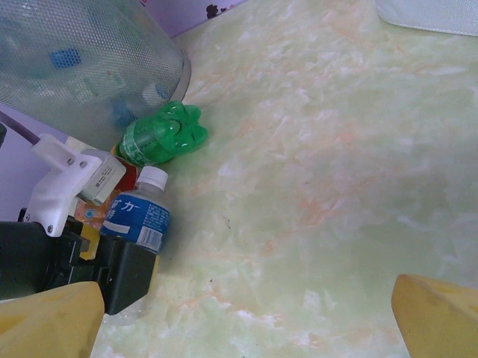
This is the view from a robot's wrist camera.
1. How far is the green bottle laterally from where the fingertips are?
Something like 3.6 in to the left.
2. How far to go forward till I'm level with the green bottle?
Something like 9.7 in.
